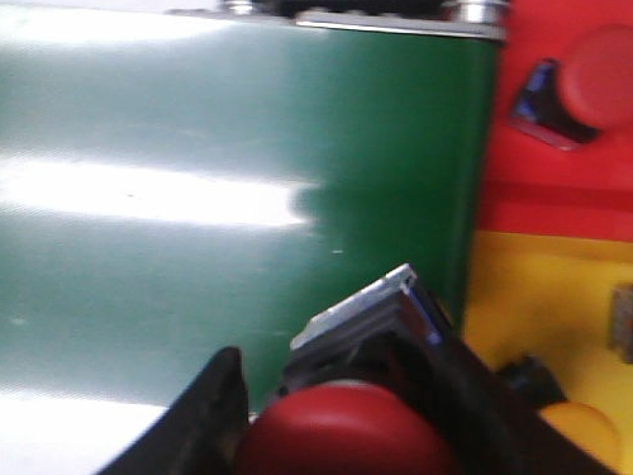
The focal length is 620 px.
Tell me if the yellow tray at (567,314) is nearer to the camera than 22 cm. No
Tell me if the red button at (344,466) is nearer to the camera than 5 cm. No
Tell me if the red tray at (590,186) is nearer to the camera than 70 cm. Yes
Tell me if point (105,445) is nearer to the camera than 13 cm. No
